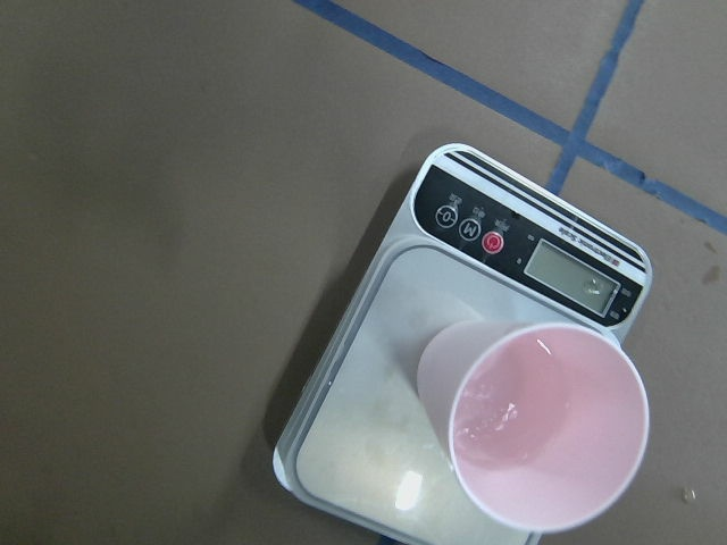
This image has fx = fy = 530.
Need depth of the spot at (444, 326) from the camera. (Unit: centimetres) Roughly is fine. 27 cm
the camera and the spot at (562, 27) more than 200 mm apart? yes
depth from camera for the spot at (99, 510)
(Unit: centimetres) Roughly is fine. 28 cm
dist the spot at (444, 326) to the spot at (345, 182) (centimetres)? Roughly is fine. 9 cm
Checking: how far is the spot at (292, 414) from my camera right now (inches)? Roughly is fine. 11 in
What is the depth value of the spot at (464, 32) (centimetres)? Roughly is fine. 29 cm
